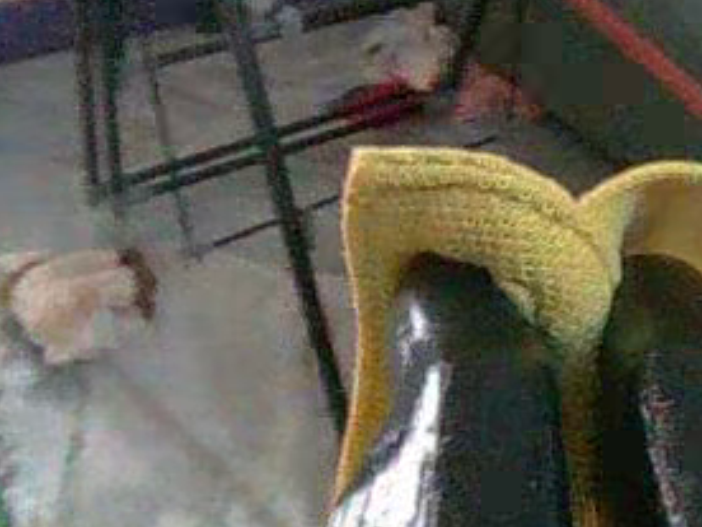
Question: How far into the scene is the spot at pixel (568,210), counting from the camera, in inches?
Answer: 3.0 inches.

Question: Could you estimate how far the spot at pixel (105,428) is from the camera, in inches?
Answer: 45.5 inches.

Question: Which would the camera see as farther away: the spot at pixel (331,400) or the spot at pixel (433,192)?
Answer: The spot at pixel (331,400).

